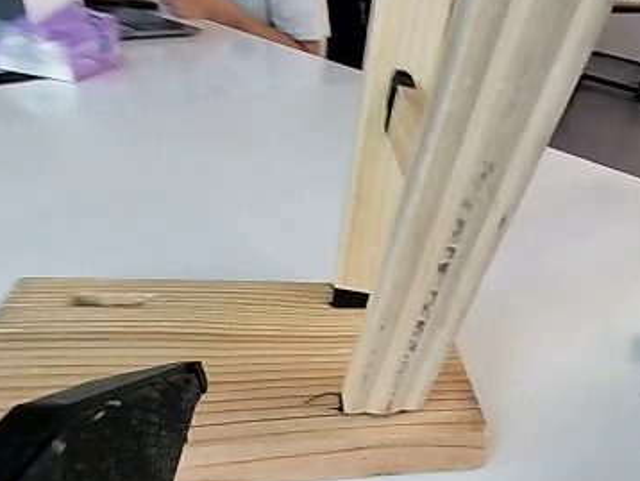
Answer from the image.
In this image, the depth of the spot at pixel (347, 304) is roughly three hundred fifteen millimetres.
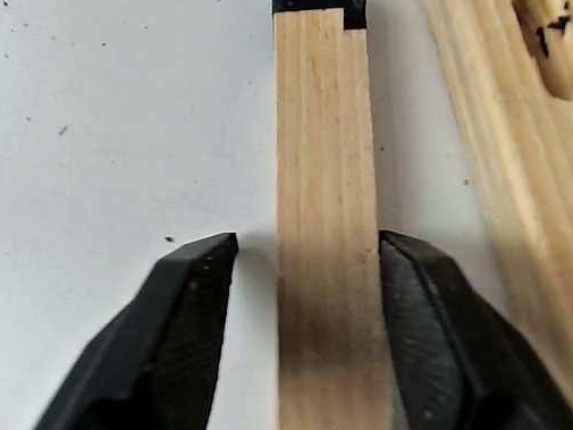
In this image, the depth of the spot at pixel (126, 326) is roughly sixty-two millimetres.
